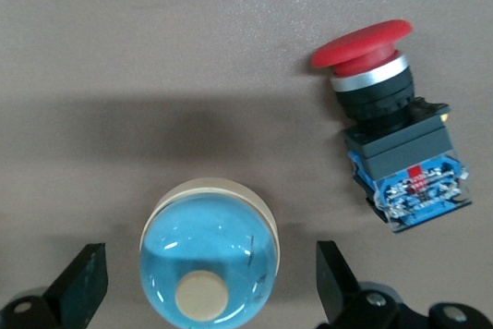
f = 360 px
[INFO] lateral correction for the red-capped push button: Right
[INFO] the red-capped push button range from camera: 4.9 inches
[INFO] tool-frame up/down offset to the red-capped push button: 3.5 inches up
